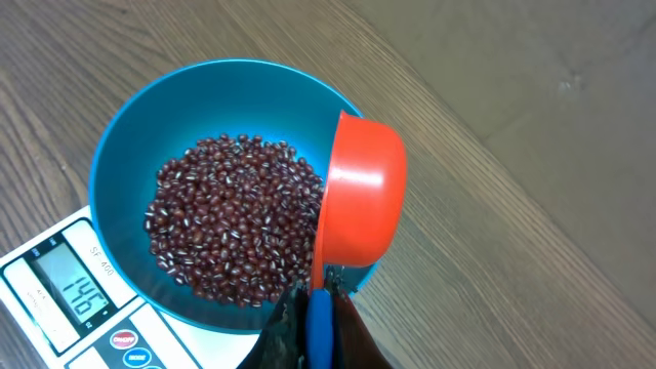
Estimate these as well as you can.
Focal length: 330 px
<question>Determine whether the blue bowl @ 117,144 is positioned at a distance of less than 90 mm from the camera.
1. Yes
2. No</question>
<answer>2</answer>
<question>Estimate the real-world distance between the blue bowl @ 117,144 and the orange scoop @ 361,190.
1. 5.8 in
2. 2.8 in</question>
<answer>1</answer>
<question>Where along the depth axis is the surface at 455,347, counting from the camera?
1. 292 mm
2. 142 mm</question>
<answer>1</answer>
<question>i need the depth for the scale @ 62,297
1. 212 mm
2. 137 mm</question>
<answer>1</answer>
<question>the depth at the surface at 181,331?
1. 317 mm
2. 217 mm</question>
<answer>2</answer>
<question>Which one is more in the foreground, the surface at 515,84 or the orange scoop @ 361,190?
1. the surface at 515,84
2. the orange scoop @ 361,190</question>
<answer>2</answer>
